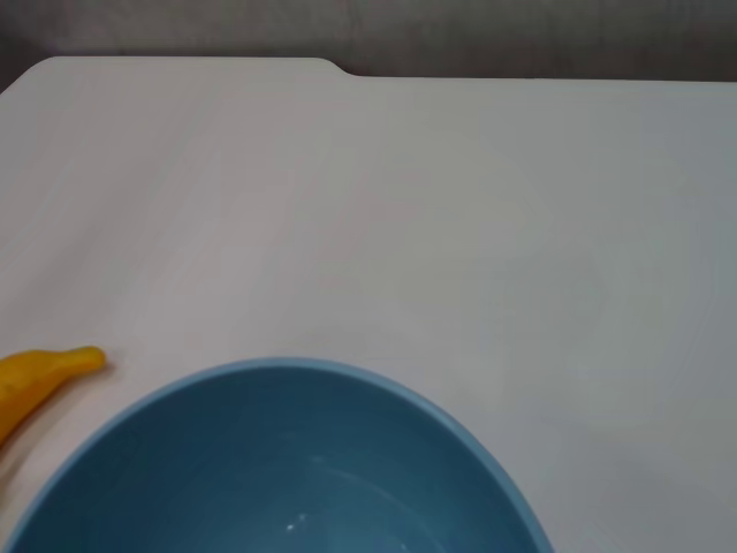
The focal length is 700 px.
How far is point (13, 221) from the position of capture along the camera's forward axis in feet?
1.752

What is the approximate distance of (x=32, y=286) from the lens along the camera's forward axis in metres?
0.479

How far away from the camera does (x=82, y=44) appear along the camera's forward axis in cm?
69.3

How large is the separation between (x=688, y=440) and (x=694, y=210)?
0.140 metres

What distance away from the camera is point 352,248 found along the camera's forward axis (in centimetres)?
43.0

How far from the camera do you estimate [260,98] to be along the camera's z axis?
566mm

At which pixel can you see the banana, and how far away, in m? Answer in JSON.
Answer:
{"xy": [40, 373], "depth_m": 0.384}

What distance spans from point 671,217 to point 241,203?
0.275 m

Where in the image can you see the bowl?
(289, 460)

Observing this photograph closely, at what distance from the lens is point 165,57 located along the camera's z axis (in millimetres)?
664

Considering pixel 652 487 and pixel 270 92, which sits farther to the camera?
pixel 270 92

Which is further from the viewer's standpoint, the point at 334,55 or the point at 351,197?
the point at 334,55

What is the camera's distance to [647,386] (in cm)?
32.7

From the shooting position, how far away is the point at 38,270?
1.604 ft

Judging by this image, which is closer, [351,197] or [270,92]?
[351,197]

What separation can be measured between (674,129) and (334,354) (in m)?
0.248

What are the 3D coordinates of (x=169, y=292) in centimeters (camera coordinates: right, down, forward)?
(-13.1, 0.9, 44.3)

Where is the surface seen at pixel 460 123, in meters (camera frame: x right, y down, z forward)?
(0.058, -0.107, 0.485)

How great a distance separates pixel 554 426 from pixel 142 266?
0.942 feet
